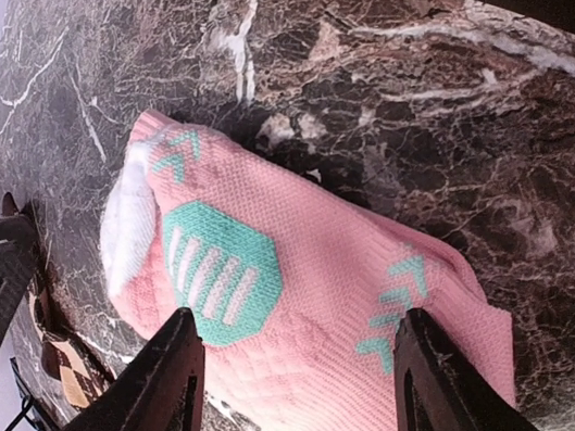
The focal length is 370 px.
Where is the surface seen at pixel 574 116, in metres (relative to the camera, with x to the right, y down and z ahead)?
(0.076, -0.026, 0.076)

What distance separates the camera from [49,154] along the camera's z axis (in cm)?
25.4

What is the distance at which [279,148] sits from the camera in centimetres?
13.0

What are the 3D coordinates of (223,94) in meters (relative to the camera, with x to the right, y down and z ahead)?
(-0.026, -0.048, 0.142)

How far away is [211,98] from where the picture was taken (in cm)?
14.6

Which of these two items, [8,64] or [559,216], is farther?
[8,64]

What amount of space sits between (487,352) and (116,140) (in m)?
0.198

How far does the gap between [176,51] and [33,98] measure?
0.733ft

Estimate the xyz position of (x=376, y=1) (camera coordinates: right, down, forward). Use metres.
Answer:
(0.028, -0.068, 0.103)

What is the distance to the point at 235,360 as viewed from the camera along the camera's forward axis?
12.4 centimetres

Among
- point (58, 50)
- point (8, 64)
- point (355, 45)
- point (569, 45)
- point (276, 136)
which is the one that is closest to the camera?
point (569, 45)

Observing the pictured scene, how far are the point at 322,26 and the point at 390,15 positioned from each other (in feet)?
0.081

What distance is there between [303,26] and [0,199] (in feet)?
1.466

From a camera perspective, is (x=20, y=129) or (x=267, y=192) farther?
(x=20, y=129)

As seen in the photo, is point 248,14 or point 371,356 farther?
point 248,14

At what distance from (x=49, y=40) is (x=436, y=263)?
0.337 meters

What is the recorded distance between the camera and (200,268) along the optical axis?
120 mm

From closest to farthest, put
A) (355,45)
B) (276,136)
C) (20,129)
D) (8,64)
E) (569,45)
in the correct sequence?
1. (569,45)
2. (355,45)
3. (276,136)
4. (20,129)
5. (8,64)

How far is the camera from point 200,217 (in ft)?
0.387

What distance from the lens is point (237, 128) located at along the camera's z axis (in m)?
0.139

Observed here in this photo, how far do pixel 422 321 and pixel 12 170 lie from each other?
0.421 m

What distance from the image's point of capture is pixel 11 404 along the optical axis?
1.579 feet

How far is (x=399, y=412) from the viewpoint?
7.7 centimetres
